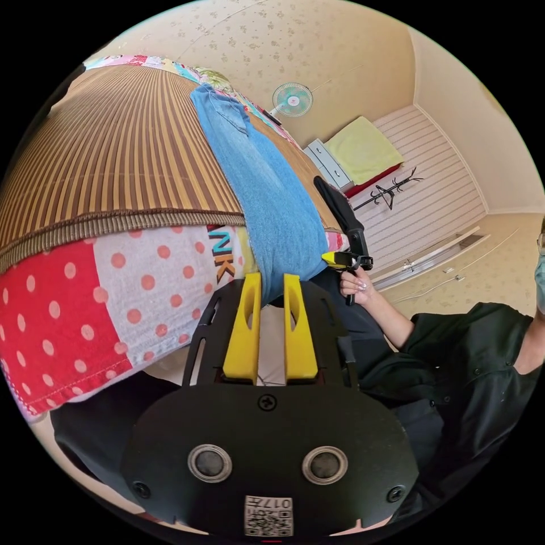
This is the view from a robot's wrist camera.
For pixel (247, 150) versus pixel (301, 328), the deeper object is pixel (247, 150).
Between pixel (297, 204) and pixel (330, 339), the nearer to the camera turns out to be pixel (330, 339).
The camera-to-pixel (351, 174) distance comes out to 186.4 cm.
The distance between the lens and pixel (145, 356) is 9.3 cm.
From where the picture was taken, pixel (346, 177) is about 185.6 cm away.
